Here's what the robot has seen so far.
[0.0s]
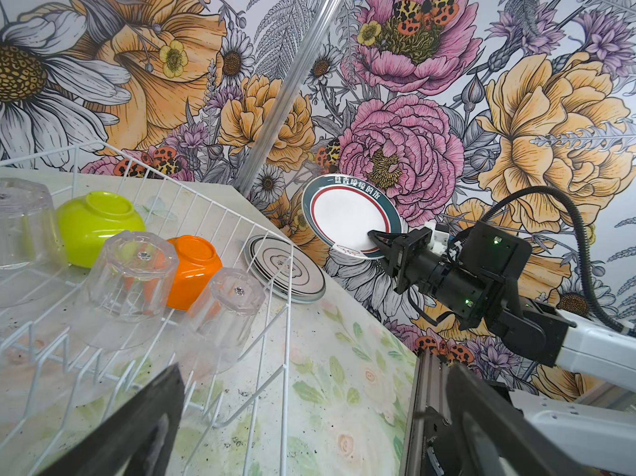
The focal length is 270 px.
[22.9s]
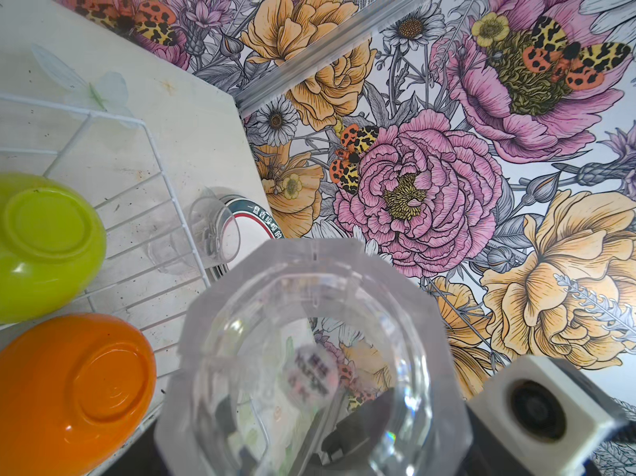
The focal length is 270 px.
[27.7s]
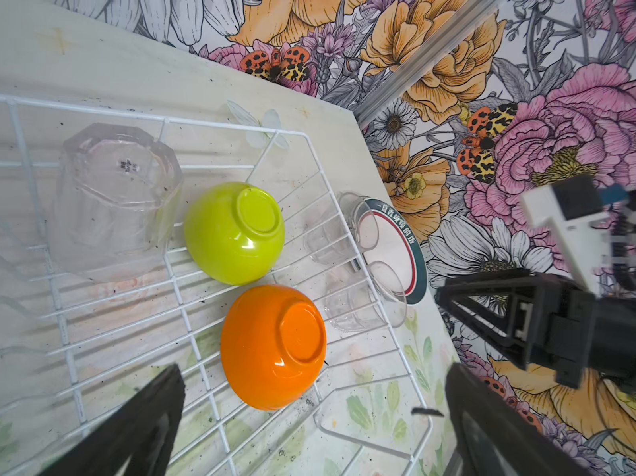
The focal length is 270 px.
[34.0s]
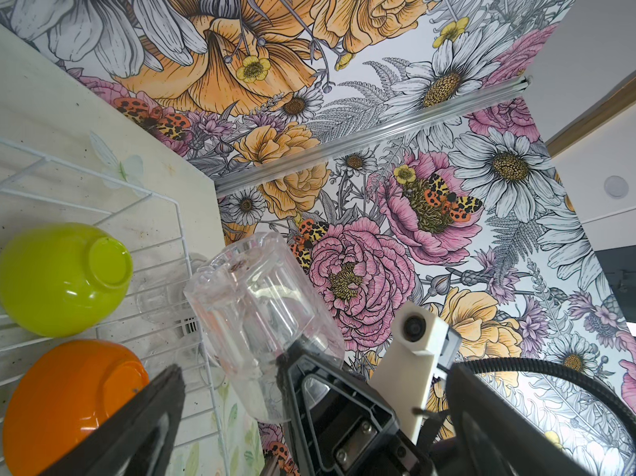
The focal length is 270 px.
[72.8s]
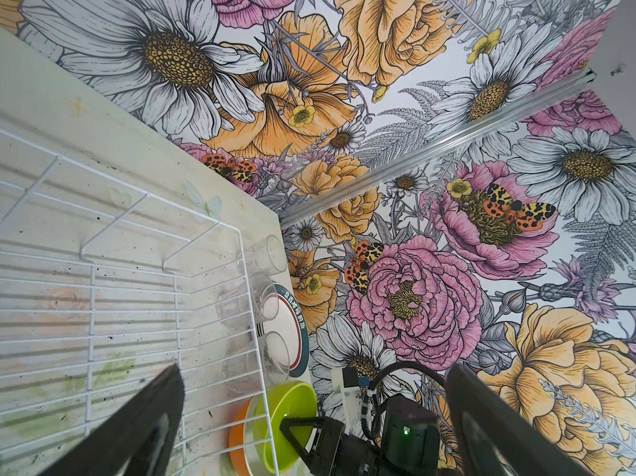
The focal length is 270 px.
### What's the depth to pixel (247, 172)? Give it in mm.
719 mm

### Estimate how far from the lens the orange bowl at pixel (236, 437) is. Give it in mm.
412 mm

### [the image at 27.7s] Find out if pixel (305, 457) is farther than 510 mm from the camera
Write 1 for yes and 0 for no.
0

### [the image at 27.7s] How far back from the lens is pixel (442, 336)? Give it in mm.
585 mm

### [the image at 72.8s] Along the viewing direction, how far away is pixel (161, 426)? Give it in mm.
84 mm

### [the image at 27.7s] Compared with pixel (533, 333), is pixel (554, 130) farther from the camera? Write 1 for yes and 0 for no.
1

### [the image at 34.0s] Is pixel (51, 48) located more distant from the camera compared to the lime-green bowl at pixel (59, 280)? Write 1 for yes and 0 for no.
1

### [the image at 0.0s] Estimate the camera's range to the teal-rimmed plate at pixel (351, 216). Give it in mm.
516 mm

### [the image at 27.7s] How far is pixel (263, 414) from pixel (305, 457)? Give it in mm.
68 mm

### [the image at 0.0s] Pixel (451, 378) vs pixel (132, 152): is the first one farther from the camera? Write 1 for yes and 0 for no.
0

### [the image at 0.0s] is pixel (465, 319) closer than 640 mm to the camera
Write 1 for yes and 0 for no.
1

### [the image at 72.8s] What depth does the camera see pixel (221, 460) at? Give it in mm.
407 mm

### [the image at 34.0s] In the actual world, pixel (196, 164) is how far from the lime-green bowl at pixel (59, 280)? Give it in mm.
550 mm

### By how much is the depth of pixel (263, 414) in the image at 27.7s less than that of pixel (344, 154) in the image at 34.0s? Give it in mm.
537 mm

